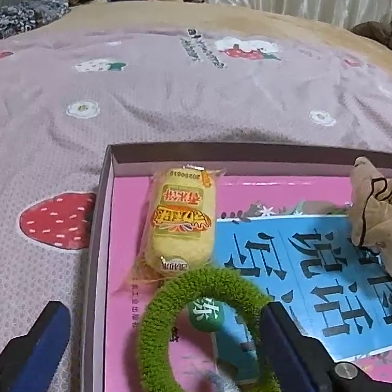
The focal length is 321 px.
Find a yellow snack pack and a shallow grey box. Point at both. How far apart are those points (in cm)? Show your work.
Yellow snack pack: at (179, 227), depth ≈ 18.3 cm
Shallow grey box: at (101, 230), depth ≈ 18.5 cm
Difference in the image plane ≈ 4.6 cm
Depth difference = 18.5 − 18.3 = 0.2 cm
Distance = √(difference in the image plane² + depth difference²) = √(4.6² + 0.2²) = 4.6 cm
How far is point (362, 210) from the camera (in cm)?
16.8
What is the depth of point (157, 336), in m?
0.138
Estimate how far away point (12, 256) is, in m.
0.194
